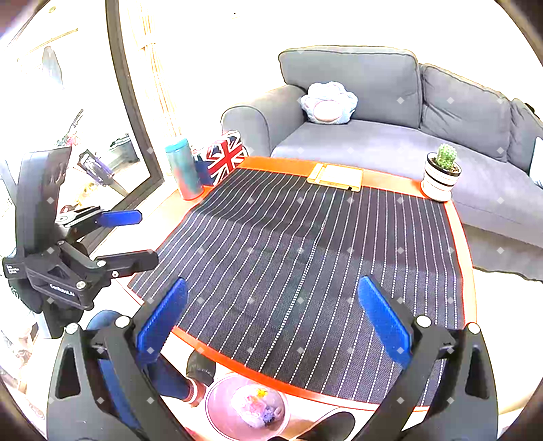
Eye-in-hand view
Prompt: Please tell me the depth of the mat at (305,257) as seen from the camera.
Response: about 33.4 cm

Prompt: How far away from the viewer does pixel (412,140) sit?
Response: about 73.5 cm

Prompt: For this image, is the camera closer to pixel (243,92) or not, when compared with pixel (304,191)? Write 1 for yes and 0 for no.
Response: 0

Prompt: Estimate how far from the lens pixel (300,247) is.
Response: about 34.8 cm

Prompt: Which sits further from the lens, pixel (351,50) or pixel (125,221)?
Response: pixel (351,50)

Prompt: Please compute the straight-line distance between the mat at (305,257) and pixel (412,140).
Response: about 82.0 cm

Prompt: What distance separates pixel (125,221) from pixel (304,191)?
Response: about 37.4 cm

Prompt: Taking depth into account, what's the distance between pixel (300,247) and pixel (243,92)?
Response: about 119.7 cm

